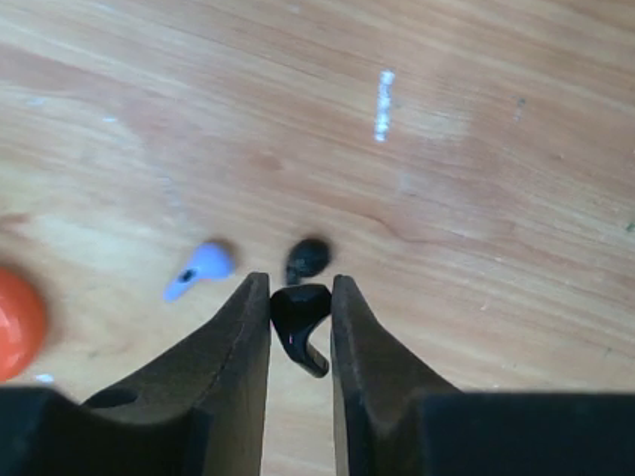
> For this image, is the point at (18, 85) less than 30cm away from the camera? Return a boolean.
true
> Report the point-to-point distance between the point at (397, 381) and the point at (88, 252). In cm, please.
around 19.1cm
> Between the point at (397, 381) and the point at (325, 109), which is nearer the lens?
the point at (397, 381)
